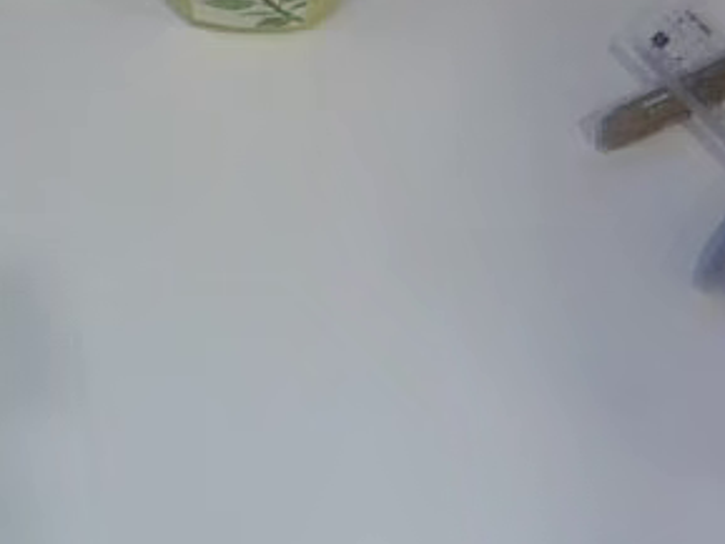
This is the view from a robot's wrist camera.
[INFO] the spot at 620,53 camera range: 45.3 centimeters
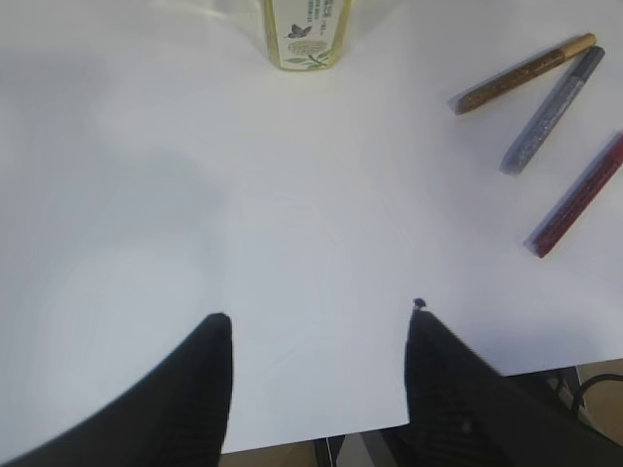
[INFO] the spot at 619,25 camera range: 41.3 centimeters
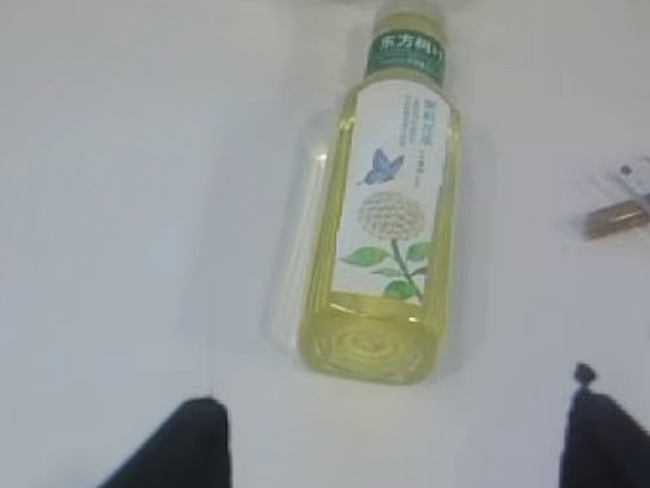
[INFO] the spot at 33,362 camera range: 40.9 centimeters
